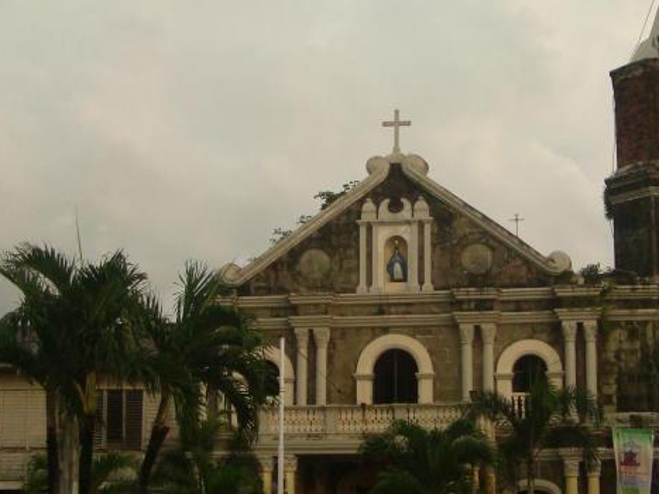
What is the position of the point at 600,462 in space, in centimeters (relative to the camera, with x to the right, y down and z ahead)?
(524, 417, 2977)

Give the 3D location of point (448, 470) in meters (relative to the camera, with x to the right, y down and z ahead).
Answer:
(1.89, 3.57, 24.70)

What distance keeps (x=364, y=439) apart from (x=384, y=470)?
0.78 meters

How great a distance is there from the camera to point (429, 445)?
24948 mm

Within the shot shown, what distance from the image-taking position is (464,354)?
101ft

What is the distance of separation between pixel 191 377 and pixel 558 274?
12879 mm

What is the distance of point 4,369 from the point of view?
104ft

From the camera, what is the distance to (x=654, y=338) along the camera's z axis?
30.5 meters

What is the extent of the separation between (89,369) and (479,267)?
13.7m

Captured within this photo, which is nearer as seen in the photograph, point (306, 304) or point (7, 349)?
point (7, 349)

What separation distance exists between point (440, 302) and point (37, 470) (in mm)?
9039

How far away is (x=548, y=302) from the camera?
30815 mm

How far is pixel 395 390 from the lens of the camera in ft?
103

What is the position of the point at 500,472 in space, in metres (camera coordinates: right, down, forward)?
(3.00, 3.96, 27.16)

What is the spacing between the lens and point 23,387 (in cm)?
3169

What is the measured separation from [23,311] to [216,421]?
10127mm

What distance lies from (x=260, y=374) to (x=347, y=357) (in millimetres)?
10827

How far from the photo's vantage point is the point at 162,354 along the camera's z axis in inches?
760

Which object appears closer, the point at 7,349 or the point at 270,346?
the point at 7,349

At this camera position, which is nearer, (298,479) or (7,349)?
(7,349)

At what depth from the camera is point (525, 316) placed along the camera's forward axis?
101 ft
